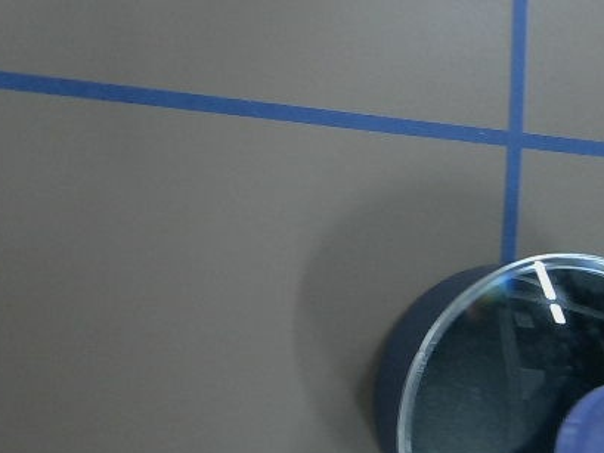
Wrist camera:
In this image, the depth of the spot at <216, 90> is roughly 0.41 m.
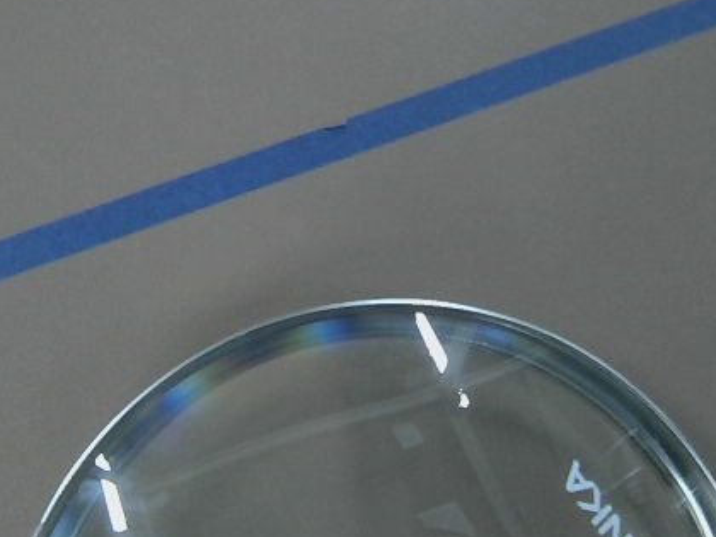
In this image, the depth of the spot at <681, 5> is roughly 0.22 m.
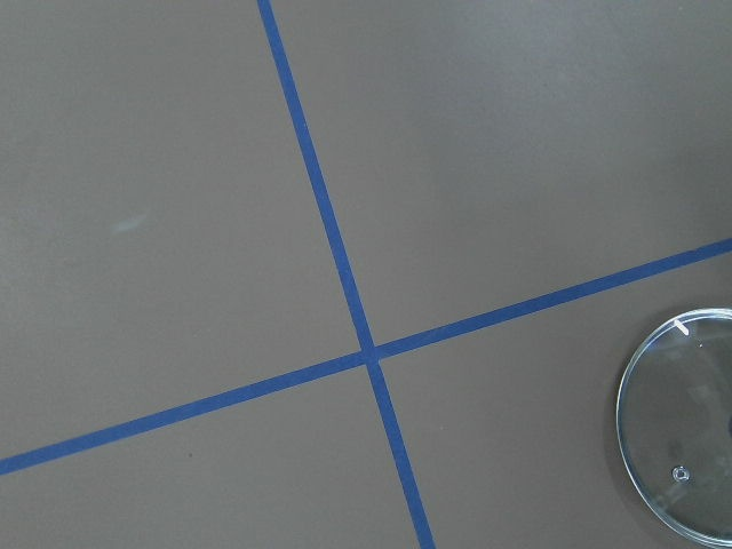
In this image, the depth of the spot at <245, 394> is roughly 0.38 m.
